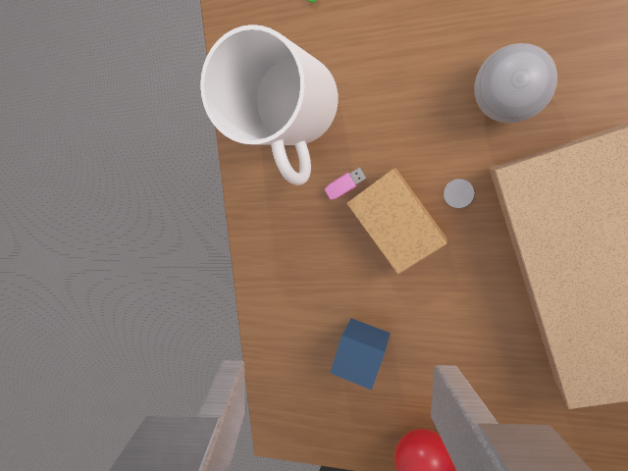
**I need to line up with the box at (x=575, y=258). How far sideways, in inches? Round it. Reply in plain English.**
7 inches to the right, more or less.

**I need to line up with the coin. How far sideways, in inches? Round it. Reply in plain English.**
5 inches to the right, more or less.

**I need to line up with the ball at (x=515, y=82). How far sideways, in inches? Round it. Reply in plain English.**
5 inches to the right, more or less.

**I need to line up with the mug. How far sideways, in inches? Round it. Reply in plain English.**
2 inches to the left, more or less.

**I need to line up with the ball at (x=422, y=452). How far sideways, in inches? Round it. Reply in plain English.**
4 inches to the right, more or less.

**If I'm the end effector, what's the offset to the USB stick from my fingertips, in inches? Round it. Reply in plain English.**
1 inch to the right, 2 inches up and 10 inches forward in the gripper frame.

**How far is the box at (x=575, y=258) beyond where the jaws currently end, along the gripper axis, in inches? Round it. Reply in plain English.**
7 inches ahead.

**For the spot at (x=517, y=157), what's the left/right correction for the gripper, in inches? Round it. Reply in plain English.**
For the spot at (x=517, y=157): 6 inches to the right.

